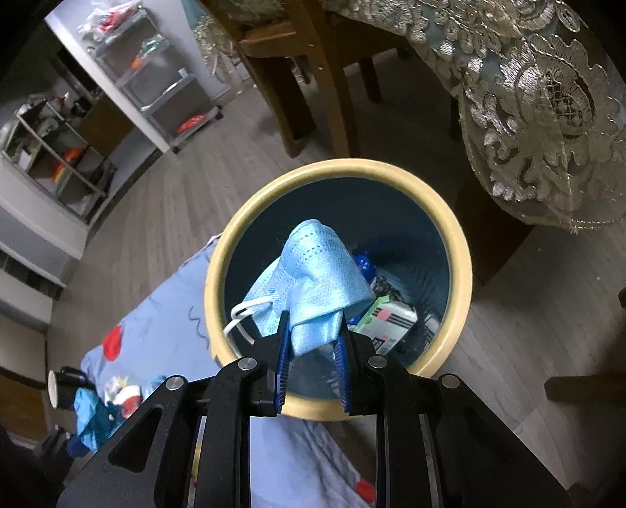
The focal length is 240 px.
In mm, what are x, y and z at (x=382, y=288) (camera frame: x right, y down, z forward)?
(113, 50, 381)

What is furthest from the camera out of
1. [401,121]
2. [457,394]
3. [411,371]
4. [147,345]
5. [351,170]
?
[401,121]

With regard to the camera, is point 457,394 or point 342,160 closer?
point 457,394

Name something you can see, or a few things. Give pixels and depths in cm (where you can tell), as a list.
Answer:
- black mug [63,387]
- light blue face mask [317,281]: 10.3 cm

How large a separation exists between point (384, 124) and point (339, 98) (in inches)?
17.39

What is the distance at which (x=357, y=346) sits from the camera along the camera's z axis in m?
0.089

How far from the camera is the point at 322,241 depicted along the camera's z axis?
10.9 centimetres

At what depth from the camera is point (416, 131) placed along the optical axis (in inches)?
23.26

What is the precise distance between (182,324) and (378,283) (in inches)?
11.95

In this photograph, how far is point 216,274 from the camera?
24.8 cm

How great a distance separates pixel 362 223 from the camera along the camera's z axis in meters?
0.326

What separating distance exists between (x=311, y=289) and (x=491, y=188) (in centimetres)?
18.5

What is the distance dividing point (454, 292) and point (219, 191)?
0.773 m

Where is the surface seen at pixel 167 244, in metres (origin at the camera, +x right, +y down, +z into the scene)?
(-0.521, -0.049, 0.747)

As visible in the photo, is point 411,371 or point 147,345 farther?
point 147,345

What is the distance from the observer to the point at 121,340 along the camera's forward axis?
0.302m

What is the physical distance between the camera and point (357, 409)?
0.212 ft

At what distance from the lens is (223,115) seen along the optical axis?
3.536ft
